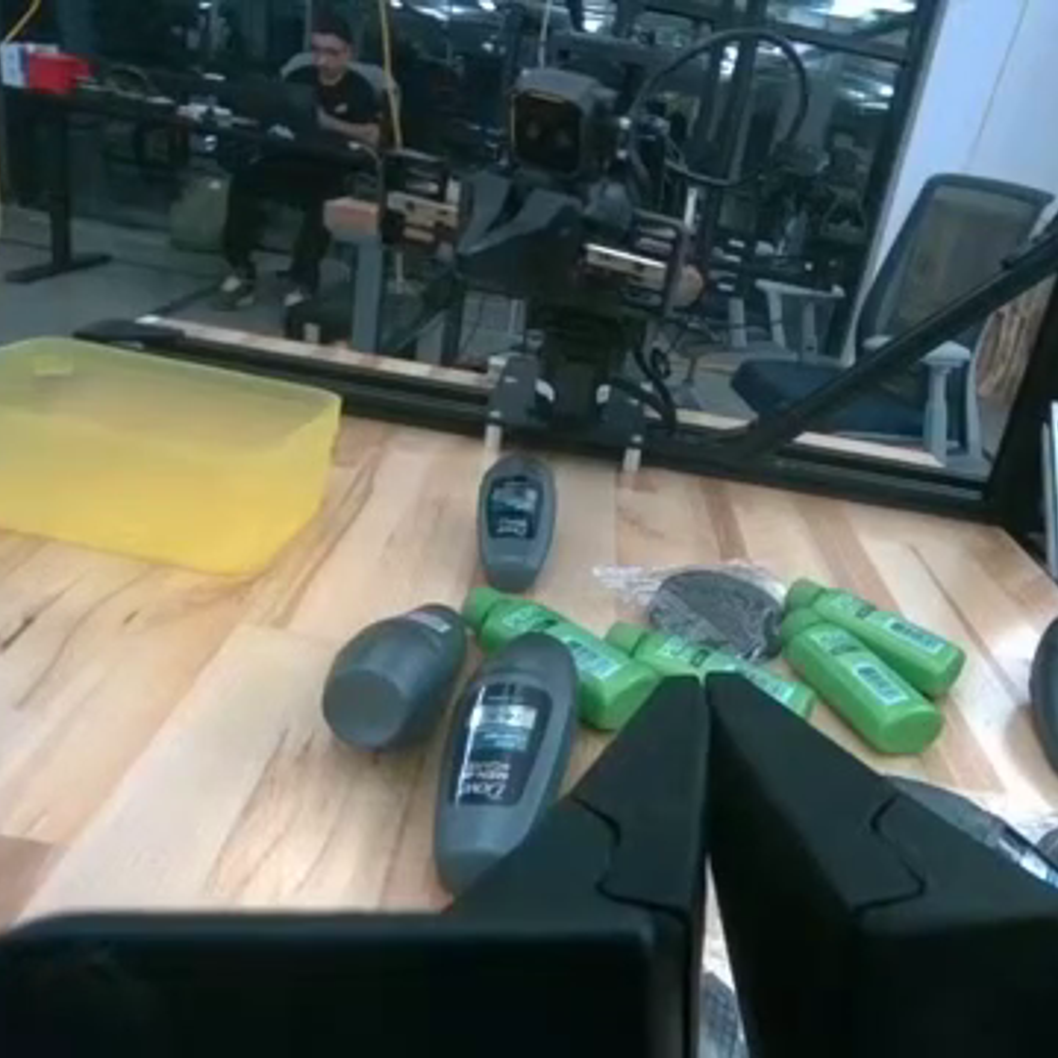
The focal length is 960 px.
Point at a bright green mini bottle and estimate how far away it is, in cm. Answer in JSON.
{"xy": [927, 659], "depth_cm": 48.4}
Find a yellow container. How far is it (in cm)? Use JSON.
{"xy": [136, 454], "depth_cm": 44.6}
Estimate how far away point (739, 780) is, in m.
0.084
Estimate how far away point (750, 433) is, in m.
0.765
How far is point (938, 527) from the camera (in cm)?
75.6
